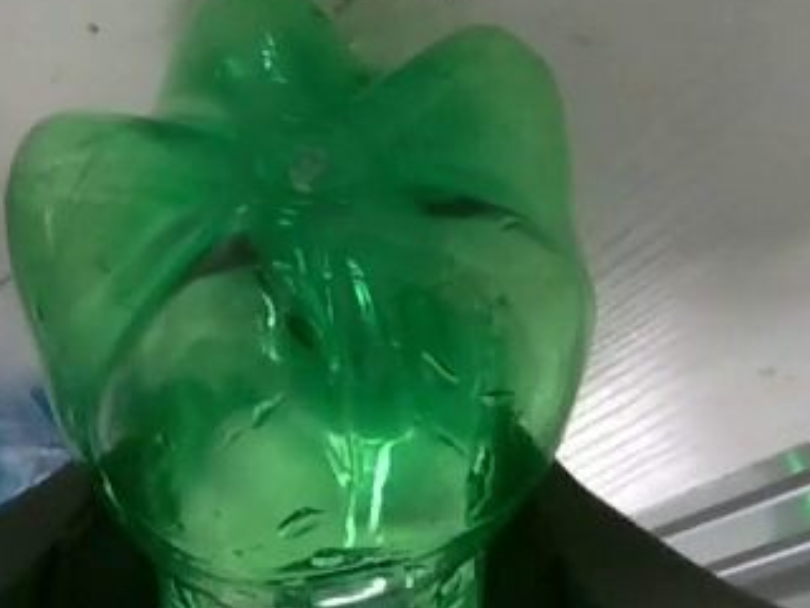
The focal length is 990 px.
How far are the pincers' tips from the green bottle at <304, 283>?

53 millimetres

